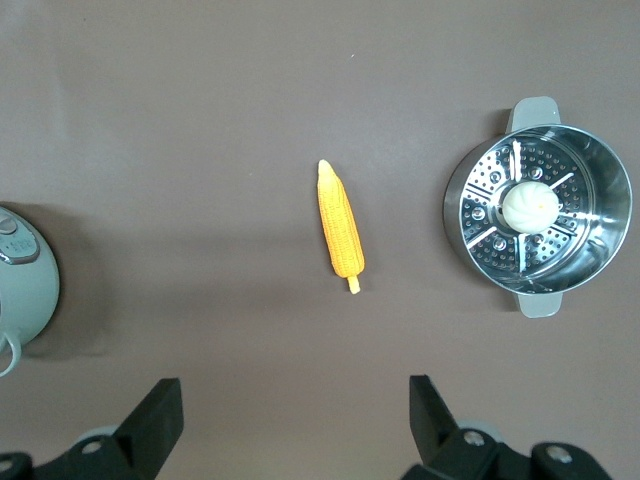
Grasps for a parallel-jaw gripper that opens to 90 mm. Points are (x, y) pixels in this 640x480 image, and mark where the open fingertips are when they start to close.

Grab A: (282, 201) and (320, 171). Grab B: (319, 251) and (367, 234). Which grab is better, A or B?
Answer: B

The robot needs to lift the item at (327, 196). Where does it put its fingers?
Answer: [[318, 233], [361, 222]]

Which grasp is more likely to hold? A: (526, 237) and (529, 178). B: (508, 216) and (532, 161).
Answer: A

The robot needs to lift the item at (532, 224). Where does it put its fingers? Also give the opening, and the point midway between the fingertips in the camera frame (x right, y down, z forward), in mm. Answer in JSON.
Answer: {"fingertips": [[521, 236], [532, 177]], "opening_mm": 90, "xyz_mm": [310, -51, 583]}

